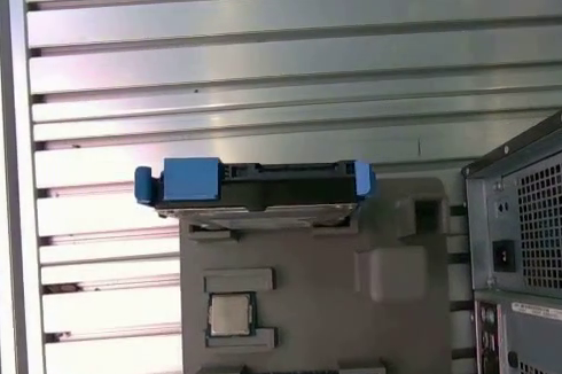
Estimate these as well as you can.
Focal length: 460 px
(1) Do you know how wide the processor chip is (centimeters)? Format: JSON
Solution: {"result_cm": 3.4}
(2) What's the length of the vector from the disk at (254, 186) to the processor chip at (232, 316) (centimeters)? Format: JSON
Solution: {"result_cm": 16.3}
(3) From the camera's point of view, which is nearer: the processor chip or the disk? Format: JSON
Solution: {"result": "disk"}
